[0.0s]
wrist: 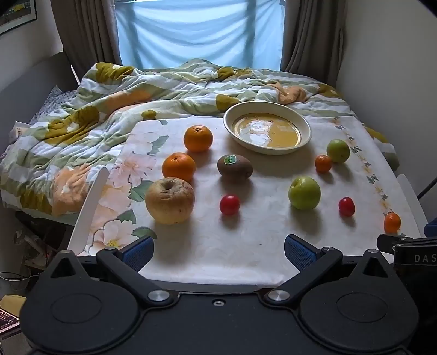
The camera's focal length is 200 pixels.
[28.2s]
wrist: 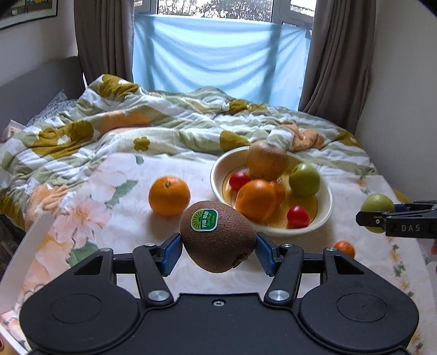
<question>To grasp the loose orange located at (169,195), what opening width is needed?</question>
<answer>5.7 centimeters</answer>
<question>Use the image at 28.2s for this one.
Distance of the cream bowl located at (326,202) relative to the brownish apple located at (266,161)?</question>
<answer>11.7 centimeters</answer>
